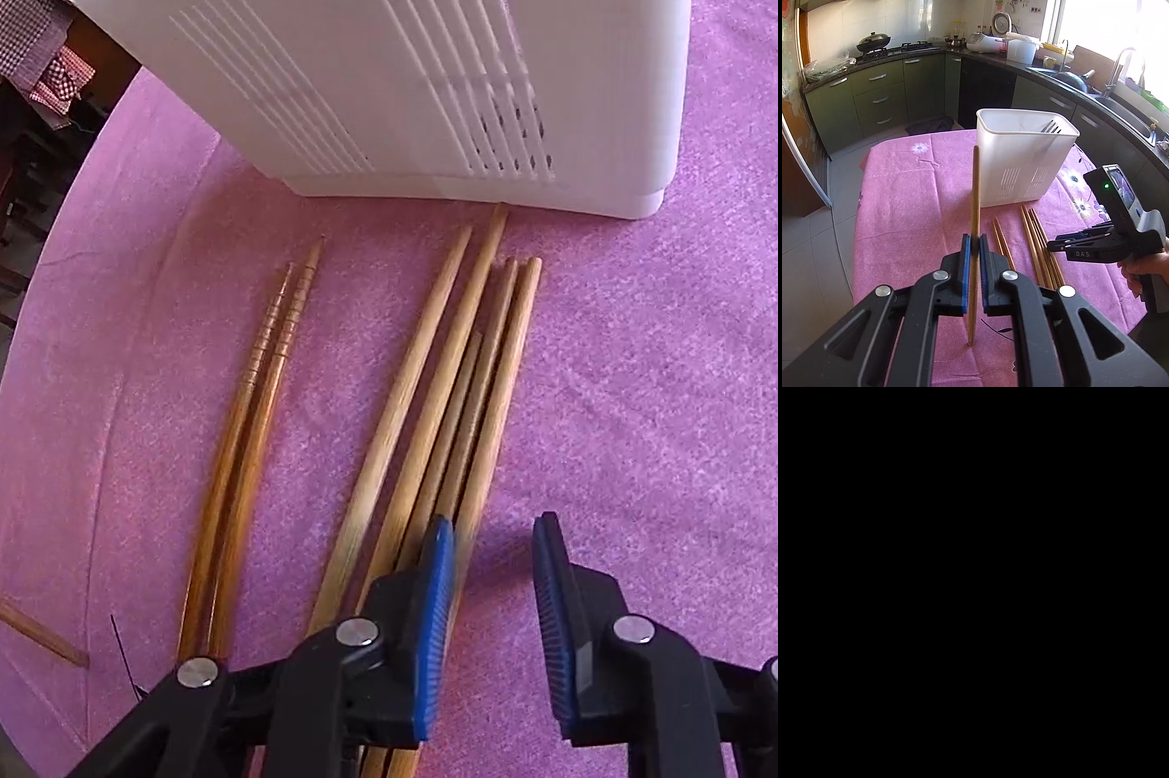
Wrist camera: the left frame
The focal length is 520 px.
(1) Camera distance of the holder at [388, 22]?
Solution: 8.3 centimeters
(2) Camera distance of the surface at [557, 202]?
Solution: 13.3 centimeters
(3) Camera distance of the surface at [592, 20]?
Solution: 6.7 centimeters
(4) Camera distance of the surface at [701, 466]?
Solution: 10.9 centimeters
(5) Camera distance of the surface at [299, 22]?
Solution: 8.8 centimeters
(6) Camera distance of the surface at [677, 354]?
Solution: 11.8 centimeters
